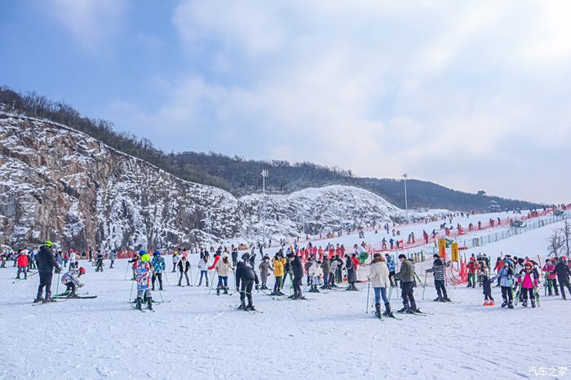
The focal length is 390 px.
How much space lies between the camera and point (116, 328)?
8609mm

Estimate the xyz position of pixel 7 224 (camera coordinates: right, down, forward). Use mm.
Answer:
(-28108, 3508, 39844)

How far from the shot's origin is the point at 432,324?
9258mm

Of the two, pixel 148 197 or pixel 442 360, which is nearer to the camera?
pixel 442 360

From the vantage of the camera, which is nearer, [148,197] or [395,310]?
[395,310]

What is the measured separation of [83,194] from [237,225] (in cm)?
2372

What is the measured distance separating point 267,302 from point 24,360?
7897 mm

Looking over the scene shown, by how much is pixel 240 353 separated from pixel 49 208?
44.5 m

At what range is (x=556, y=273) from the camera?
14562 mm

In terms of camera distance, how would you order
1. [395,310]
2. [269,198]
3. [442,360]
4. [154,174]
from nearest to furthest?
[442,360]
[395,310]
[154,174]
[269,198]

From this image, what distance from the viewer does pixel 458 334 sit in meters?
8.11

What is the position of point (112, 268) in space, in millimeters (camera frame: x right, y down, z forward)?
(-11797, 5382, 26922)

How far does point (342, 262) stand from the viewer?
19.1 meters

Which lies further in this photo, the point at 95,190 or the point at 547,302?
the point at 95,190

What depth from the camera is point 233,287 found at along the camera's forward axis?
690 inches

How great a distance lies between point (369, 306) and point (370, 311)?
1093 millimetres

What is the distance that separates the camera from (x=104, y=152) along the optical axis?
5375cm

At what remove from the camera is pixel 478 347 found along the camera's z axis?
700cm

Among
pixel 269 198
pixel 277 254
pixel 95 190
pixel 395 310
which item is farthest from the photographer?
pixel 269 198

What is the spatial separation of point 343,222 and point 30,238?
180ft

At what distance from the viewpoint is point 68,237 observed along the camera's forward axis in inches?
1720

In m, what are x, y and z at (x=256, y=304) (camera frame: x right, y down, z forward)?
(-0.93, 3.67, 12.62)

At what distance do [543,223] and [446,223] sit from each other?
1060 centimetres
